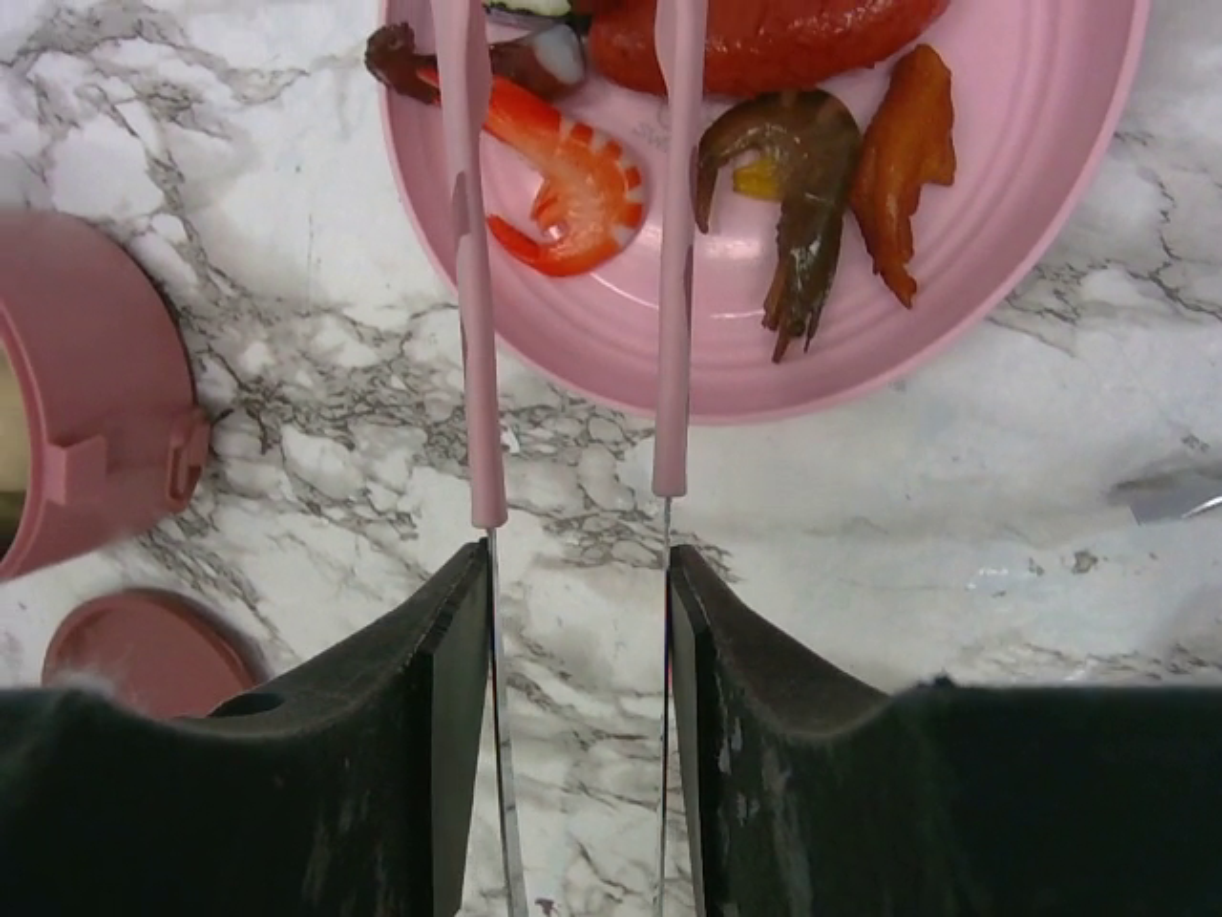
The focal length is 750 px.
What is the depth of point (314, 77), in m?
0.26
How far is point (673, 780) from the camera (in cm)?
27.8
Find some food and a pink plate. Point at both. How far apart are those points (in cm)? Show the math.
Food: at (909, 134), depth ≈ 18.9 cm
Pink plate: at (1041, 67), depth ≈ 18.7 cm
Difference in the image plane ≈ 3.7 cm
Depth difference = 18.9 - 18.7 = 0.2 cm
Straight-line distance = sqrt(difference in the image plane^2 + depth difference^2) = sqrt(3.7^2 + 0.2^2) = 3.7 cm
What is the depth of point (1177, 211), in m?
0.19
